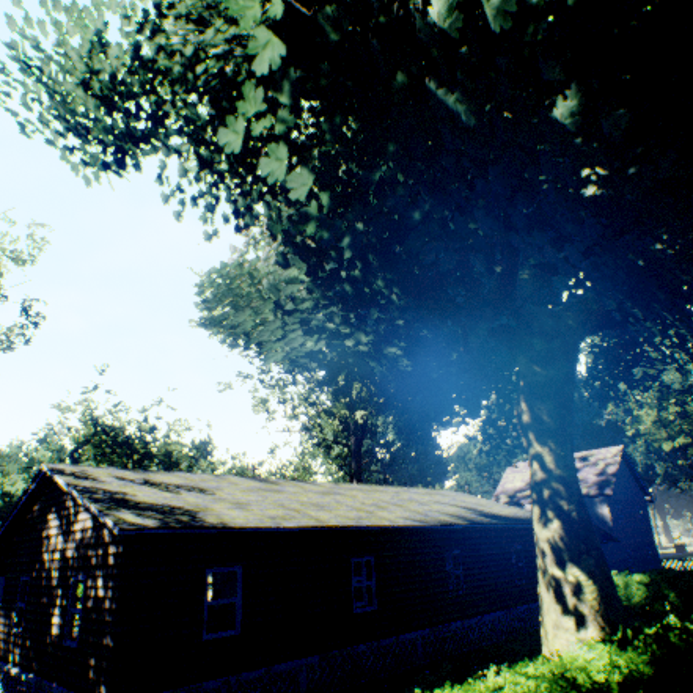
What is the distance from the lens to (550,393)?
553 inches

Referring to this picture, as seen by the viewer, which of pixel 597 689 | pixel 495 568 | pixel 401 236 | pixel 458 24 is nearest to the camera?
pixel 458 24

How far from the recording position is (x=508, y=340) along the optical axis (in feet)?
49.4

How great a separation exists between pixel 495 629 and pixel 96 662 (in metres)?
15.1

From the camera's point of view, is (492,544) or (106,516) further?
(492,544)

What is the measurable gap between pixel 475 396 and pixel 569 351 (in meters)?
13.0

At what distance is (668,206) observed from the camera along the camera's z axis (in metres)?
8.49

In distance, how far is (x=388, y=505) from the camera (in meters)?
19.2

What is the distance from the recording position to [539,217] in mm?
8797

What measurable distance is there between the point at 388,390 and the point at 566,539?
685cm

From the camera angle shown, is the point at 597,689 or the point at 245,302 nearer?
the point at 597,689

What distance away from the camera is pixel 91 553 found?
1254 centimetres

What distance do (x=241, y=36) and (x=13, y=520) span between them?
660 inches

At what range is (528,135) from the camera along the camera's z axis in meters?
6.19

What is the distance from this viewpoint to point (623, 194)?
30.3ft

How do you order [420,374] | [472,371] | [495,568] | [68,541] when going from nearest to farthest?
[68,541]
[420,374]
[472,371]
[495,568]

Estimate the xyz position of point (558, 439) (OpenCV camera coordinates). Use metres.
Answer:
(5.94, 2.62, 13.68)

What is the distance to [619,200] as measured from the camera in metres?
9.44

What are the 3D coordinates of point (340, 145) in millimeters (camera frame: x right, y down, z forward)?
(-78, -3327, 8559)

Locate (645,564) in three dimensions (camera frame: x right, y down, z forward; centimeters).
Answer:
(2564, 1878, 4126)

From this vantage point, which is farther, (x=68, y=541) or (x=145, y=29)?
(x=68, y=541)

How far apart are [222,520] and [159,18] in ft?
36.3

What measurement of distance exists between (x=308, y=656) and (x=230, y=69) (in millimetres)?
14203
